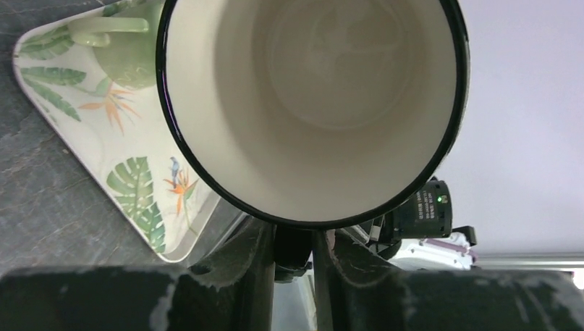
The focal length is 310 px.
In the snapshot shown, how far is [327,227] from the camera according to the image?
0.101 meters

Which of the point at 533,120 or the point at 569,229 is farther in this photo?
the point at 569,229

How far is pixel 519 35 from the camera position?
583 mm

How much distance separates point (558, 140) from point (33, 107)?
33.81 inches

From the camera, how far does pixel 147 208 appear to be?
39.8 cm

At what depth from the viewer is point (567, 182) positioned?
65.3cm

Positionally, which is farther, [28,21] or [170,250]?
[170,250]

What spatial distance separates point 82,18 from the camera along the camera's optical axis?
12.65 inches

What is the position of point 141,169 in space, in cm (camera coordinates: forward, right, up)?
(39.3, -18.8, -0.5)

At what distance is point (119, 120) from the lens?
0.370m

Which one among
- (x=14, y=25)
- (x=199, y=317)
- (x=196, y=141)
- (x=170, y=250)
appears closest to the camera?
(x=199, y=317)

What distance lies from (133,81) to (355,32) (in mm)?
330

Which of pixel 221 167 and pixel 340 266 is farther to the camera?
pixel 221 167

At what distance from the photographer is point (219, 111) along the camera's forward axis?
0.400 ft

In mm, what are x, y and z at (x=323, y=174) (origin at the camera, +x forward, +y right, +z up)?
(123, 12, -4)

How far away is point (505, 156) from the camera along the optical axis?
0.670 m

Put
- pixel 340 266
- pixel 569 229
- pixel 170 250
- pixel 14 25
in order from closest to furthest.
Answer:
pixel 340 266 < pixel 14 25 < pixel 170 250 < pixel 569 229

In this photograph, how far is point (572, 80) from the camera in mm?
587

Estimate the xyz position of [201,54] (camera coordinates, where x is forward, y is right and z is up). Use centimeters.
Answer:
(11.3, -3.3, 4.0)

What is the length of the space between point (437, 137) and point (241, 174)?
67mm

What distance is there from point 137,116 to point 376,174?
0.370 metres

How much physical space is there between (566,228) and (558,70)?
35.7cm

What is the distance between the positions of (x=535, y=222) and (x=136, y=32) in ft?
2.814
